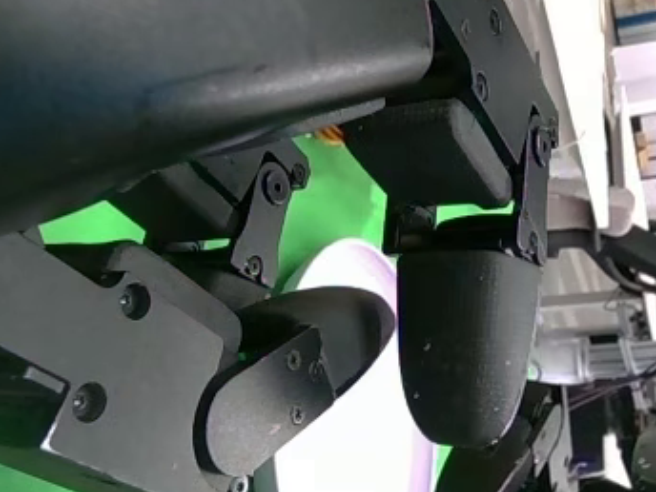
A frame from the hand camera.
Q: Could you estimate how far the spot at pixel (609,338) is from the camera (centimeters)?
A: 293.8
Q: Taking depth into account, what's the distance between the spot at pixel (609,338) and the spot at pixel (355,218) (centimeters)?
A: 274.1
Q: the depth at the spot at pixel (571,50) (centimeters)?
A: 118.8
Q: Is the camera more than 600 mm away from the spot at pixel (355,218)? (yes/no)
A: No
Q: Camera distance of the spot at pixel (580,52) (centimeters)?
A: 127.3
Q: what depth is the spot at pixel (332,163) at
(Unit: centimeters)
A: 45.4
